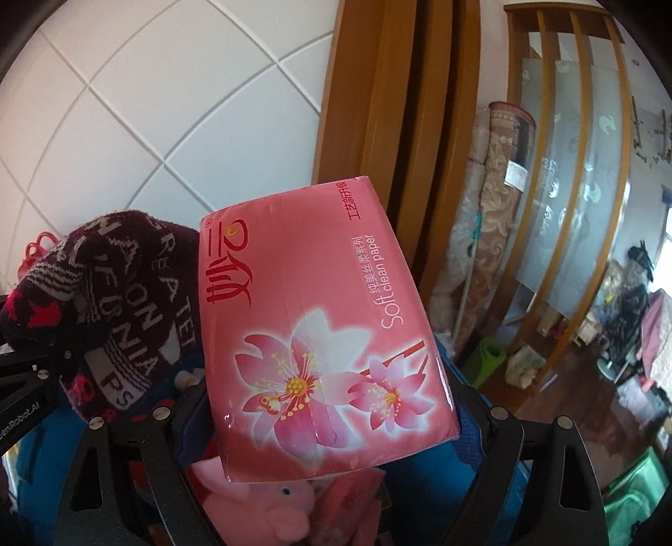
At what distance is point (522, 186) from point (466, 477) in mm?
1007

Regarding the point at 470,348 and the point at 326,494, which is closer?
the point at 326,494

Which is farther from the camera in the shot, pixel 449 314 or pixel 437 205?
pixel 449 314

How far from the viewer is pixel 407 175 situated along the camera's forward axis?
0.67m

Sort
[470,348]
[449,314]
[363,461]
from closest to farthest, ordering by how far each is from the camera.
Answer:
1. [363,461]
2. [449,314]
3. [470,348]

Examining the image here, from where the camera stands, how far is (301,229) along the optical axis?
101 millimetres

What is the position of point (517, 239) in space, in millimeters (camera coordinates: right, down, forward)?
(812, -208, 903)

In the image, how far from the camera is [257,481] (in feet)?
0.21

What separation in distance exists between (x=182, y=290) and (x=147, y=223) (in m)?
0.05

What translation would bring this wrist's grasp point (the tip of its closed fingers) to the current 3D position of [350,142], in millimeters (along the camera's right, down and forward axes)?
(51, -411, 470)

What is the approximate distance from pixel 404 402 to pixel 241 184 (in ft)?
2.38

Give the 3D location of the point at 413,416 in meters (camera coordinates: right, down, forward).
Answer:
(0.026, 0.042, 0.073)

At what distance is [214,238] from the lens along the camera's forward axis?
0.328 feet

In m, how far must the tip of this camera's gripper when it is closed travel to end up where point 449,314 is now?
0.98

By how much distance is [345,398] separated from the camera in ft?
0.25

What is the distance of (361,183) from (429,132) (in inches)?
26.90

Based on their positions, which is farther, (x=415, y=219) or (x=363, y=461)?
(x=415, y=219)

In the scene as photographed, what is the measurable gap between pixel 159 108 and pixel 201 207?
334 mm

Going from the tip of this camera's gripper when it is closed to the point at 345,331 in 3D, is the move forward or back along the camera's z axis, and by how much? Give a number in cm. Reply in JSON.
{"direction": "back", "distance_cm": 4.4}

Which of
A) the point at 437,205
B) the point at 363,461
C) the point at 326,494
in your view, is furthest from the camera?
the point at 437,205

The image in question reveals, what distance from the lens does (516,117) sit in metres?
0.60

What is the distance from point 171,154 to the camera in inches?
21.30

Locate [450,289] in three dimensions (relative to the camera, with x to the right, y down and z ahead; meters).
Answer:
(0.451, 0.008, 0.913)

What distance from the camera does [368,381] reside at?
7.9cm

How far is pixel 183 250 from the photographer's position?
0.14 meters

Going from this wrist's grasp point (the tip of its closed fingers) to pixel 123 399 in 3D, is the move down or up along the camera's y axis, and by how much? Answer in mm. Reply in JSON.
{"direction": "down", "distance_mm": 38}

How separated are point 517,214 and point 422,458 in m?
1.02
